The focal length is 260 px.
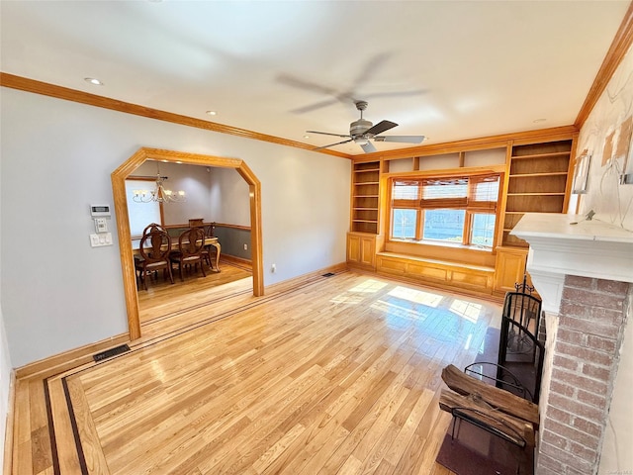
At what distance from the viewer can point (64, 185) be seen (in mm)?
2426

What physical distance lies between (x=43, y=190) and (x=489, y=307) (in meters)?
5.58

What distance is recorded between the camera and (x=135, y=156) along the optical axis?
2.79 m

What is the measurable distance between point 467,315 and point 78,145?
16.5 feet

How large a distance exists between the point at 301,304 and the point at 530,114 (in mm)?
3823

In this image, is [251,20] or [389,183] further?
[389,183]

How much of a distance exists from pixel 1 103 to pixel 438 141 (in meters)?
5.14

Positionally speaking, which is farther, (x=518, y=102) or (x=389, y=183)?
(x=389, y=183)

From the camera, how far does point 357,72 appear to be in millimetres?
2029

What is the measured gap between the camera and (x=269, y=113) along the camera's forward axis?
2.98 m

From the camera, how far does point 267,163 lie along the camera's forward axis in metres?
4.17

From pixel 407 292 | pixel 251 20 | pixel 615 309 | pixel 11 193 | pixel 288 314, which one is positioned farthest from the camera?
pixel 407 292

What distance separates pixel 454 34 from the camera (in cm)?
157

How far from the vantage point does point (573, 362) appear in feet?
4.09

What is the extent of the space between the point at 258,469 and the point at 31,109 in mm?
3349

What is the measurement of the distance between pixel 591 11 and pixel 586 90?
1354 millimetres

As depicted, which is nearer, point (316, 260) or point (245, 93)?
point (245, 93)

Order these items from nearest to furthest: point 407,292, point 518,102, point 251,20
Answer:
1. point 251,20
2. point 518,102
3. point 407,292

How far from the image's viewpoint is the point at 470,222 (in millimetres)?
4828

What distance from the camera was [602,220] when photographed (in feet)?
5.51

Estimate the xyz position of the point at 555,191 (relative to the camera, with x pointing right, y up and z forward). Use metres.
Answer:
(3.59, 0.69, 3.88)

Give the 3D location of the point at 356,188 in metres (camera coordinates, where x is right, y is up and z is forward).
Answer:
(0.95, 1.17, 6.13)

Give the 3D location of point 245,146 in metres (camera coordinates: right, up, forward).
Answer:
(-1.05, 1.35, 3.84)
